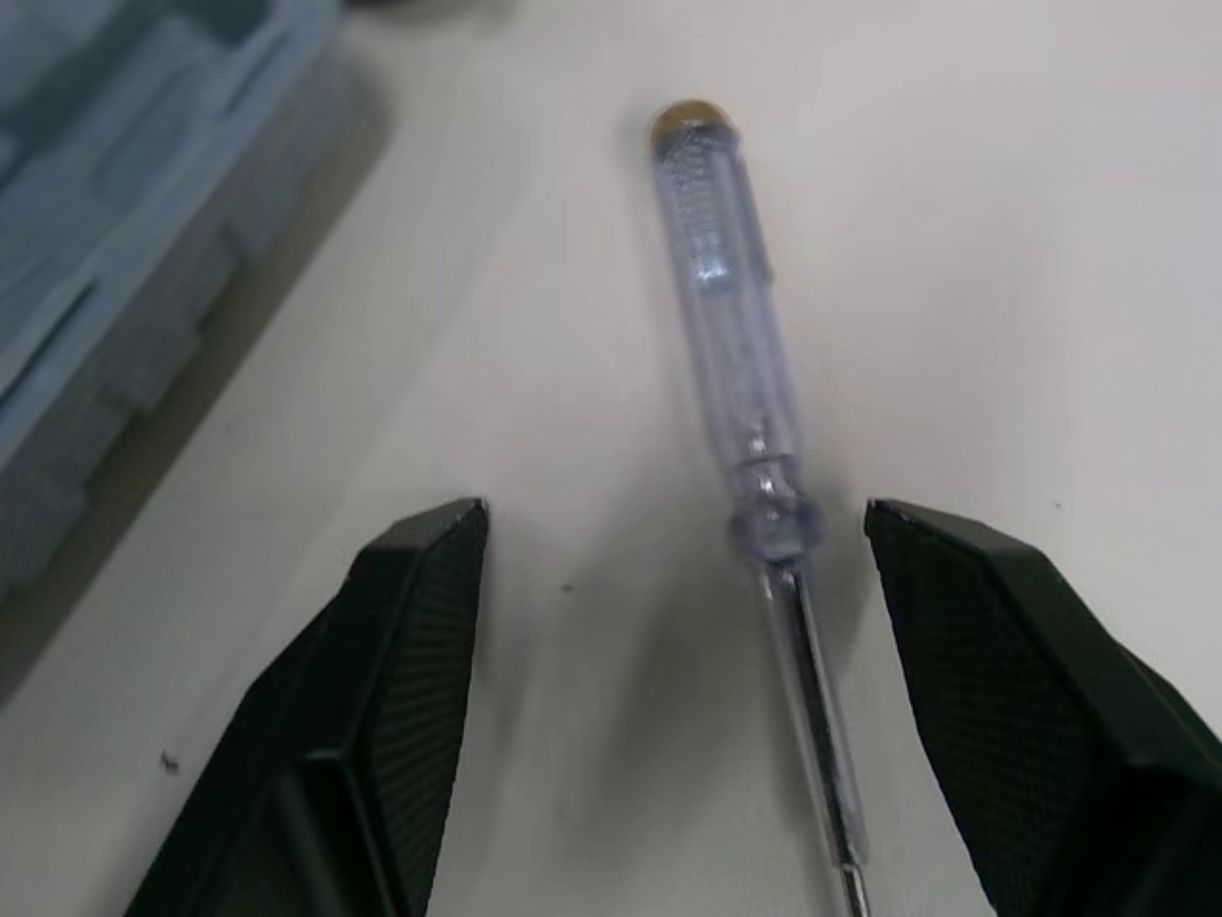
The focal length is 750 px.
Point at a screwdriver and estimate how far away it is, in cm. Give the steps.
Location: (724, 287)
Opposite edges: (732, 518), (812, 501)
Apparent size = sqrt((812 - 732)**2 + (518 - 501)**2) = 82 px
Actual size ~ 1.1 cm
Depth = focal length * actual size / apparent size = 750 * 1.1 / 82 = 10.1 cm
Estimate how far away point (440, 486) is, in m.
0.101
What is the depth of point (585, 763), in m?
0.093
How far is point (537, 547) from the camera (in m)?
0.100
